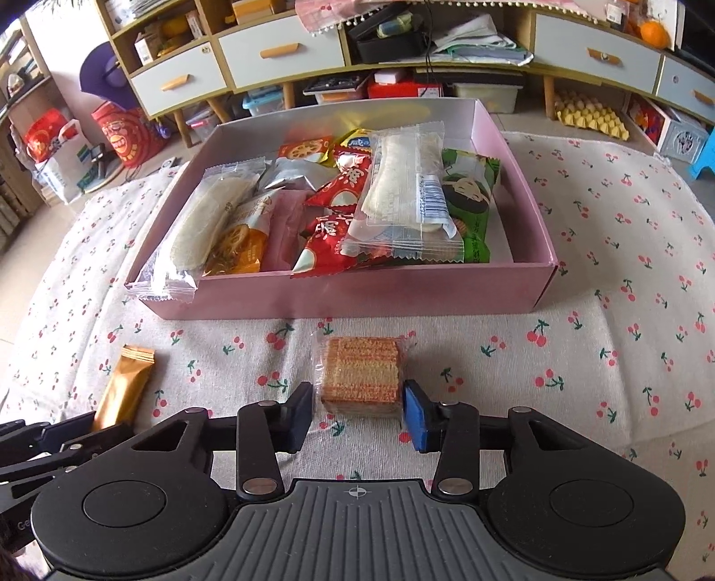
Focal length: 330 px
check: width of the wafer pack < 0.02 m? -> No
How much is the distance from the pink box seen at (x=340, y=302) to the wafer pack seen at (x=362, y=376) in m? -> 0.055
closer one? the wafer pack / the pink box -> wafer pack
